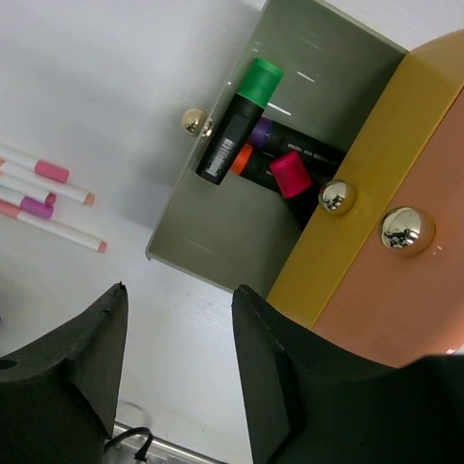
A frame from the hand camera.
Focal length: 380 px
Query: Which direction, left or right, aligns the end effector with the knob at (406, 229)?
A: right
B: left
Result: A
Query: If the hand keeps moving straight where it points, how far until the fingertips are level with the knob at (406, 229)?
A: 29 mm
B: 58 mm
C: 41 mm
Result: A
